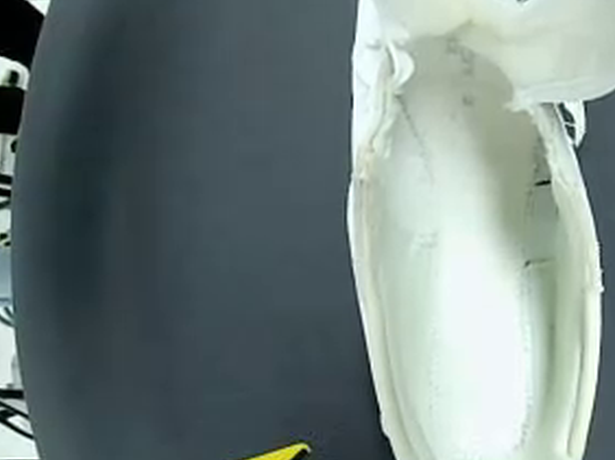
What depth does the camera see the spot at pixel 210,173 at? About 0.26 m.
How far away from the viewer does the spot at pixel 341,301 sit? About 0.23 m.
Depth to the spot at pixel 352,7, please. About 0.25 m.
